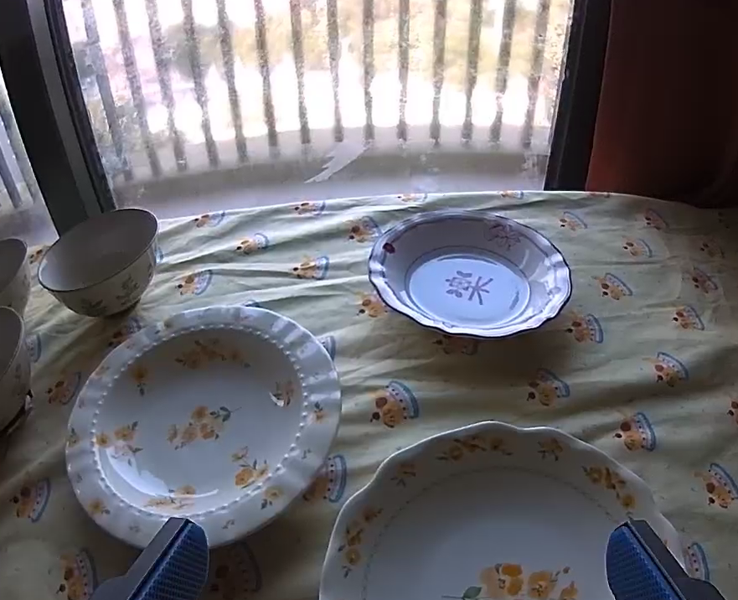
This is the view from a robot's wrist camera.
At what distance from the camera does the spot at (431, 576) appear in cm? Roughly is fine.
Approximately 27 centimetres.

depth of the yellow flower sprig at (497, 594)
[cm] Roughly is fine.
I'd say 26 centimetres.

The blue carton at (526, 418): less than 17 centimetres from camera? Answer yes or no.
This photo doesn't show any blue carton.

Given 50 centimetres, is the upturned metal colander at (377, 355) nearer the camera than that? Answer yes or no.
I don't see an upturned metal colander.

